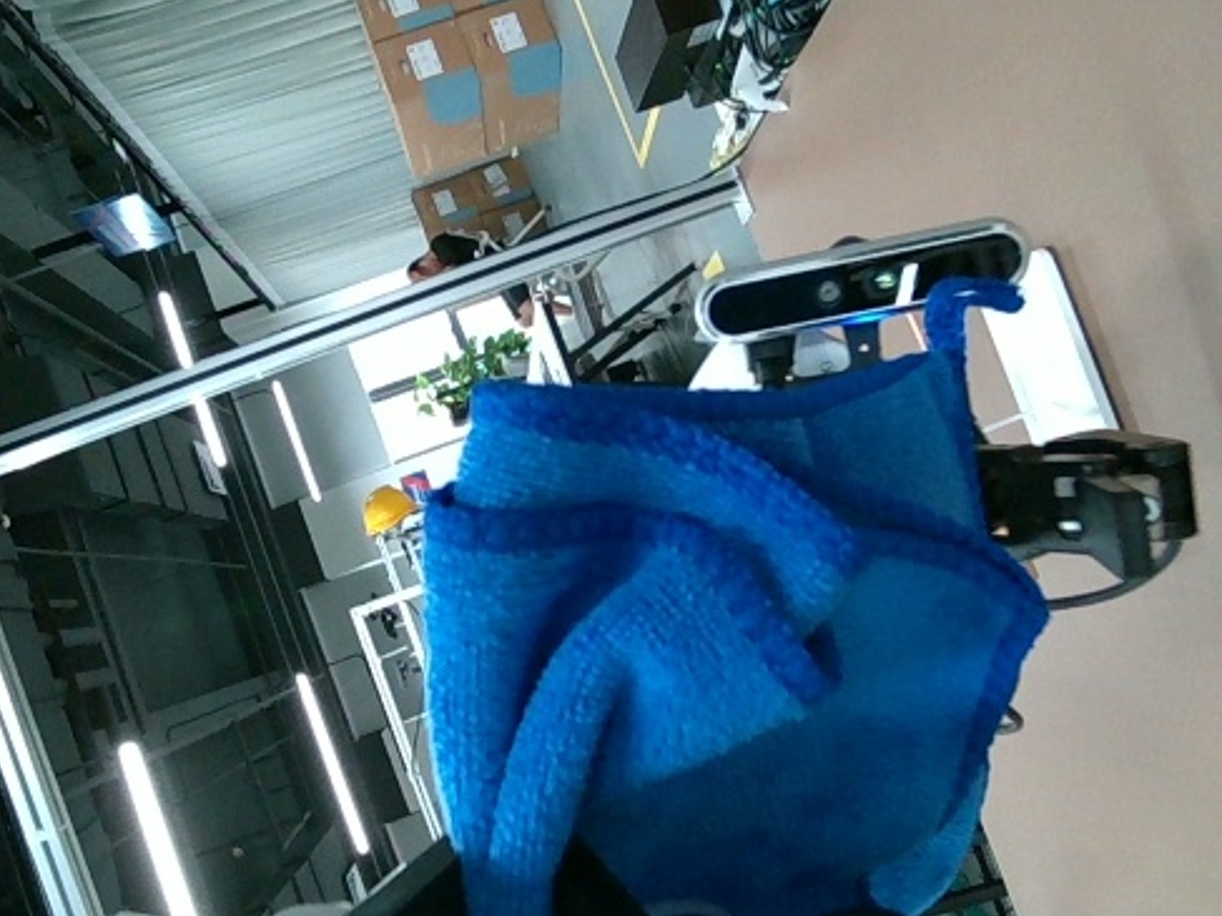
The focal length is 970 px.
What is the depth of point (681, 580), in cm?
12.2
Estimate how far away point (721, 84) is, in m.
1.145
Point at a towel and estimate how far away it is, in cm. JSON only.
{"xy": [736, 656], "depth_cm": 12.1}
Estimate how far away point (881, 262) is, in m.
0.344
